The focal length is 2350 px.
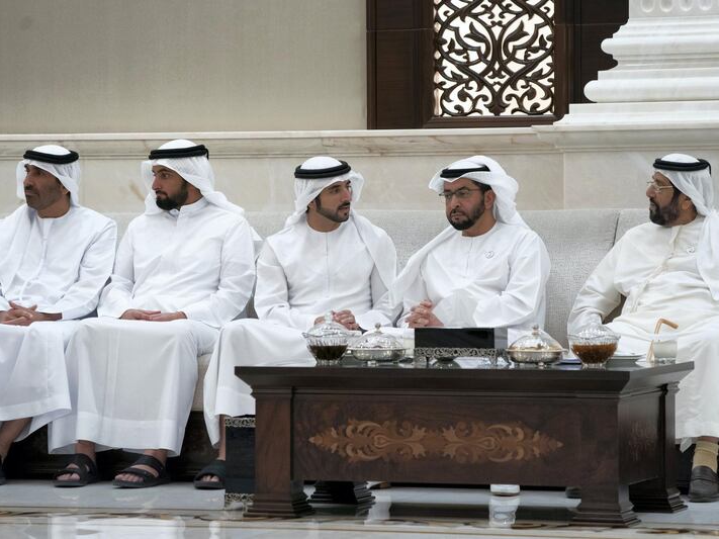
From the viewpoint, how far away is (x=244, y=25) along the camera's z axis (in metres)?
13.6

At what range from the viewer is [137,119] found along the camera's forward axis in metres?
13.7

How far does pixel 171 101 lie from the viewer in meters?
13.7

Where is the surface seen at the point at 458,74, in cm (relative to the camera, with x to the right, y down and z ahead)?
(55, -108, 1299)

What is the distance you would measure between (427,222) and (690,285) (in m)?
1.48

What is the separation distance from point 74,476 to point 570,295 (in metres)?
2.28

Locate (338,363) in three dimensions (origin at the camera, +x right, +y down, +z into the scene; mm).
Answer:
(-70, 309, 7714)

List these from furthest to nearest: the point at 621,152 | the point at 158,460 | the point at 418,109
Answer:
the point at 418,109
the point at 621,152
the point at 158,460

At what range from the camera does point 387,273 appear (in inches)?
397

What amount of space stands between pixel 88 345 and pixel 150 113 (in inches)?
172

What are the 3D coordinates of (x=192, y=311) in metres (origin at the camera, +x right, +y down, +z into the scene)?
(-0.70, 0.18, 9.84)

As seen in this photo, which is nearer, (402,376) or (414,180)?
(402,376)

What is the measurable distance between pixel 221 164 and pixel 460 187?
8.74ft

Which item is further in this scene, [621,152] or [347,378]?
[621,152]

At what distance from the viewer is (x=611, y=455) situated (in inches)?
282

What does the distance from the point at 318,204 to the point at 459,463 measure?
9.87ft

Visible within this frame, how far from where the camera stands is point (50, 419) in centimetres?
950

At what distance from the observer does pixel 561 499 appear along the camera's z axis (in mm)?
8419

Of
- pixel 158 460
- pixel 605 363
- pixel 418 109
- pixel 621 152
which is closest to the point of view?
pixel 605 363

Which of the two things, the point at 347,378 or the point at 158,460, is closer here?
the point at 347,378

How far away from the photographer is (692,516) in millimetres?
7691

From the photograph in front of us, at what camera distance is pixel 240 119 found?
13557 mm

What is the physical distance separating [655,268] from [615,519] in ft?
8.75
